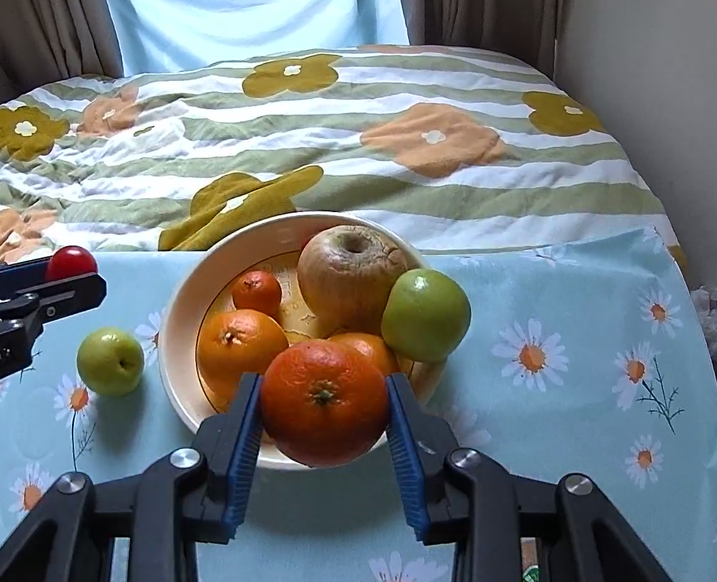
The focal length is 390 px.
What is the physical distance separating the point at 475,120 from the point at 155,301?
74.1cm

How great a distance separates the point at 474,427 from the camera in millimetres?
242

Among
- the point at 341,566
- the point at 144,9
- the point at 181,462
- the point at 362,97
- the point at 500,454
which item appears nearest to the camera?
the point at 181,462

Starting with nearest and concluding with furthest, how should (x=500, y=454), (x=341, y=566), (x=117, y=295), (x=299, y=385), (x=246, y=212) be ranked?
1. (x=299, y=385)
2. (x=341, y=566)
3. (x=500, y=454)
4. (x=117, y=295)
5. (x=246, y=212)

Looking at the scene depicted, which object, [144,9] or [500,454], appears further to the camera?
[144,9]

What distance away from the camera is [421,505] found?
68mm

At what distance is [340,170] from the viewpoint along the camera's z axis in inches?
25.68

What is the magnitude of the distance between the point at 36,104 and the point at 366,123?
3.707 ft

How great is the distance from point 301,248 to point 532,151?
0.606m

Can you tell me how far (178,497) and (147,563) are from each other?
0.019 metres

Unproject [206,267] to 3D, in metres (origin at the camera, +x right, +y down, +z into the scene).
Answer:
(-0.119, -0.018, 0.290)

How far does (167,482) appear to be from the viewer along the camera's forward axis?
0.203 feet

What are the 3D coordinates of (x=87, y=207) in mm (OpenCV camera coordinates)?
(-600, -187, 699)

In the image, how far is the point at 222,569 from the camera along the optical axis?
187mm

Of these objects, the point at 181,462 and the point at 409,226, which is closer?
the point at 181,462

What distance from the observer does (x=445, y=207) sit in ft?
2.051

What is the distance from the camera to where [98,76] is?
1.085 m

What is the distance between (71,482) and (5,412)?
0.339 m

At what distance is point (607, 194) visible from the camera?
1.939 feet

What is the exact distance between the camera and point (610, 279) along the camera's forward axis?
1.007 feet

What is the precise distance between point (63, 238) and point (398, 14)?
132.7 cm

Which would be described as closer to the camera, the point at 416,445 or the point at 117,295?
the point at 416,445

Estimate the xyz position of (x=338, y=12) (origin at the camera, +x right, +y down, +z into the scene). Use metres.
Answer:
(-0.049, -1.030, 1.169)
